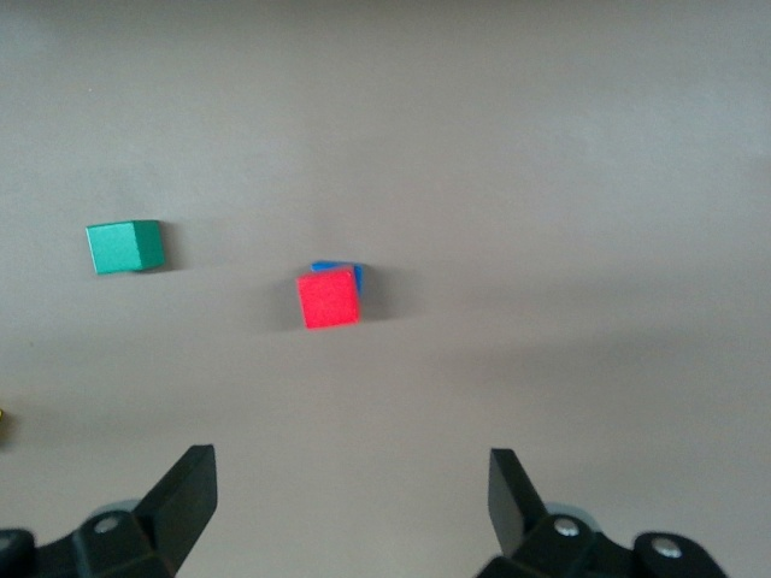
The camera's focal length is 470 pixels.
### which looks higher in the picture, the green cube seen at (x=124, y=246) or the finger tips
The green cube seen at (x=124, y=246).

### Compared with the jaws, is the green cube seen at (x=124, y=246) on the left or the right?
Left.

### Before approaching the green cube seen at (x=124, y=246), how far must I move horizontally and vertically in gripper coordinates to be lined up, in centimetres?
25.2 centimetres left; 6.9 centimetres up.

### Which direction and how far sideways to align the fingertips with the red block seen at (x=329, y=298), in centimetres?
4.0 centimetres left.

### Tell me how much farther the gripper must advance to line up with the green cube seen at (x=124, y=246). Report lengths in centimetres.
31.5 centimetres.

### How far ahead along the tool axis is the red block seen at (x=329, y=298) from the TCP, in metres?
0.266 metres.

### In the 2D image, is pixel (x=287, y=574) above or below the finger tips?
Below.

